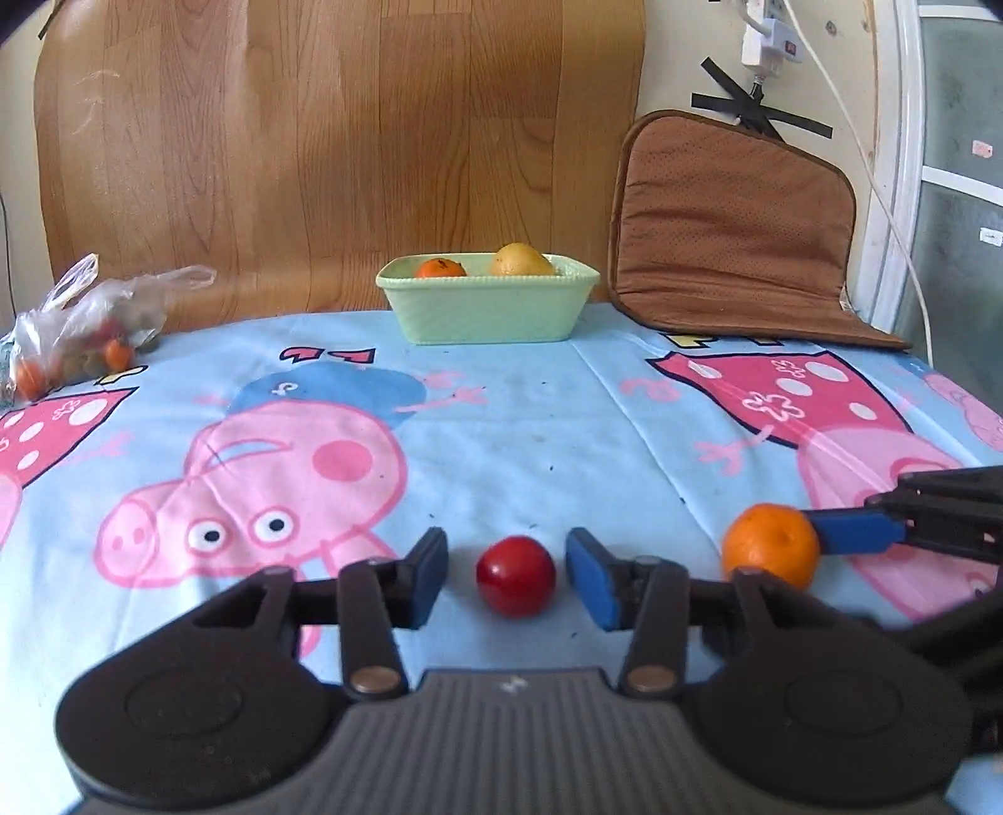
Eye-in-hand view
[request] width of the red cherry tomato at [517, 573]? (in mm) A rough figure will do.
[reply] 24 millimetres.
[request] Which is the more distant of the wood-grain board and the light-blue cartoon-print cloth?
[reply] The wood-grain board.
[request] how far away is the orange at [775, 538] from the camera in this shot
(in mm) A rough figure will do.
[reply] 136 millimetres.
